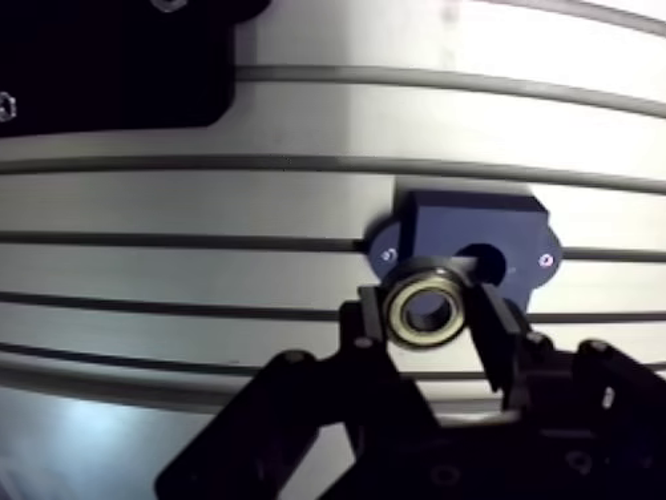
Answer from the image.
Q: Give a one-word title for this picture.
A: Assembly
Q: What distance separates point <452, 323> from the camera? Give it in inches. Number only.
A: 6.9
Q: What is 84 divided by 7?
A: It is 12.
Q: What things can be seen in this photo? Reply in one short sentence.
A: A black gripper holding a ring-shaped bearing, a dark block with a round hole, a grooved metal surface and part of a black object.
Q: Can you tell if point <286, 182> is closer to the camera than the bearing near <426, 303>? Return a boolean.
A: false
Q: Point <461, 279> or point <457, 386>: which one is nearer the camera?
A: point <461, 279>
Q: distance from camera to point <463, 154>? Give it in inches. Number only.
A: 10.7
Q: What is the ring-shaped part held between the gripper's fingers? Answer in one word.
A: Bearing
